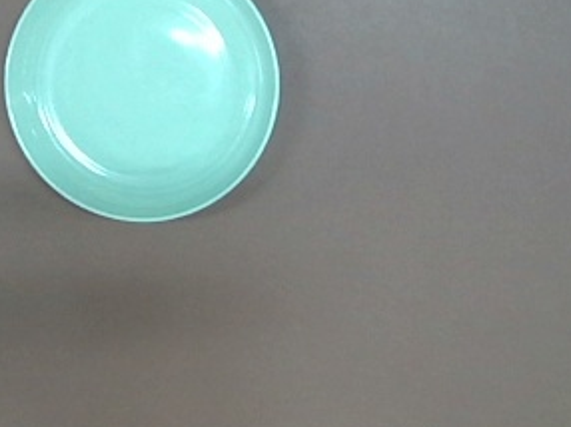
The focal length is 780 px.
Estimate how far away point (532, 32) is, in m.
0.57
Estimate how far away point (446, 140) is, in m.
0.58
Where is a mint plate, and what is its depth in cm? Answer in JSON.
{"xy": [140, 80], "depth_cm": 57.6}
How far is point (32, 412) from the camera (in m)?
0.61
